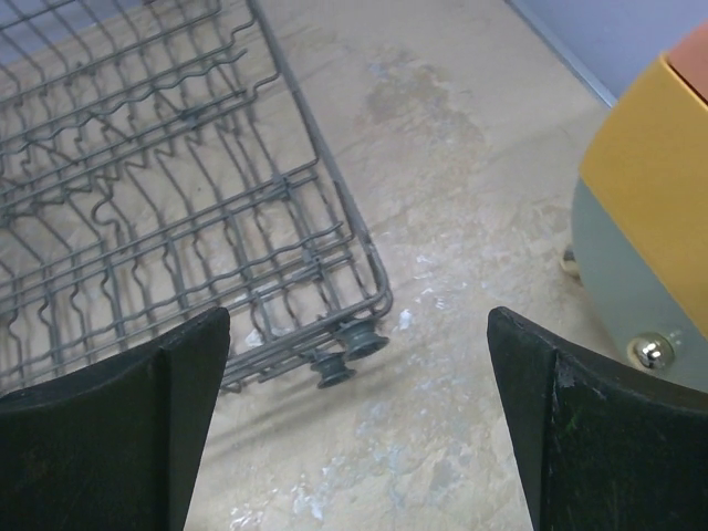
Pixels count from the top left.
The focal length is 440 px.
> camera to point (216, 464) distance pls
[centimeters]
32.1 centimeters
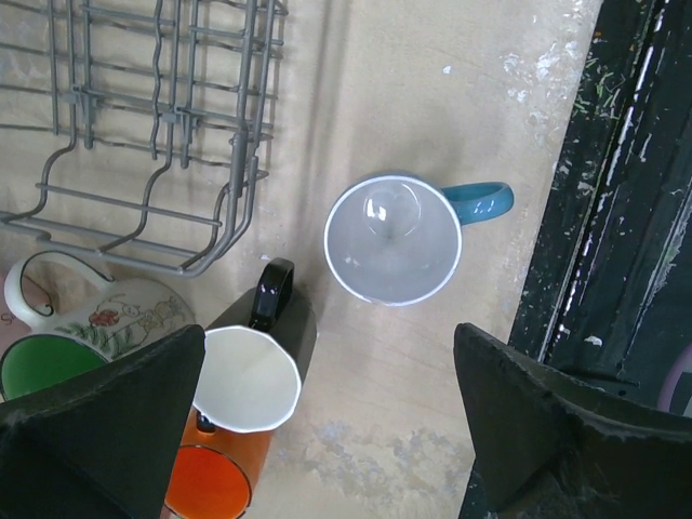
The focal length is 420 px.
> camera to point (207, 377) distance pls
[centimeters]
29.6 centimeters
